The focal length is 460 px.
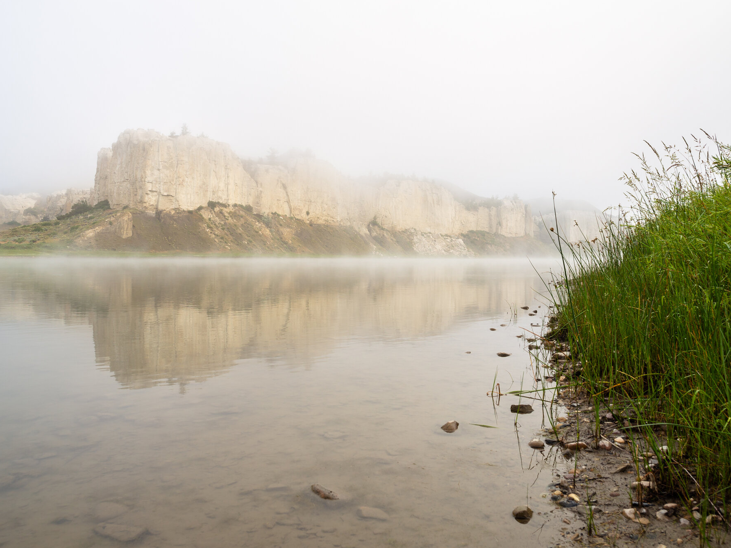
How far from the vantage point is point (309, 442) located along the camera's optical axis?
4472mm

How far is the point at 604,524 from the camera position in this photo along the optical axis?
2.97 metres

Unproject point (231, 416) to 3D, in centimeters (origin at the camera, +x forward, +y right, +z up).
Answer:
(512, -148, -157)

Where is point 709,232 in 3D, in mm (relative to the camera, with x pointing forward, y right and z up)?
(4081, 3037, 369)

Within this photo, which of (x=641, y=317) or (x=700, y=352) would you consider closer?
(x=700, y=352)

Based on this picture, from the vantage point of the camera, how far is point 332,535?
300 cm

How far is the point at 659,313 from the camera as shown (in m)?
4.48

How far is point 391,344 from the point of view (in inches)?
365

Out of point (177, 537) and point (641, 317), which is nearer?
point (177, 537)

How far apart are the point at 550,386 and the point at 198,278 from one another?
27.8 meters

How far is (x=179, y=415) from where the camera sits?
17.0ft

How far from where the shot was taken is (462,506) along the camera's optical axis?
3.29 m

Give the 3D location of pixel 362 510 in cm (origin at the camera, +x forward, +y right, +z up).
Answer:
(327, -3, -164)

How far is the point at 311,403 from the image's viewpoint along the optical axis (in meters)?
5.59

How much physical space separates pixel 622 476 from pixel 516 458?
2.62 feet

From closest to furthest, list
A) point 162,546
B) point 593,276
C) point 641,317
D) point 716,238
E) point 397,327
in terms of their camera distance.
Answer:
1. point 162,546
2. point 716,238
3. point 641,317
4. point 593,276
5. point 397,327

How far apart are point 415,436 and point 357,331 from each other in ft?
20.4

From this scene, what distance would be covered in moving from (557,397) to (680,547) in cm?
289

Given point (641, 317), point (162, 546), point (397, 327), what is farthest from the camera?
point (397, 327)

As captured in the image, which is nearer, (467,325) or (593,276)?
(593,276)

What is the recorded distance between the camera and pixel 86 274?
32.3 metres

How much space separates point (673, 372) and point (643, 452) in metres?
0.65

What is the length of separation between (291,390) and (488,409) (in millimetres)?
2496
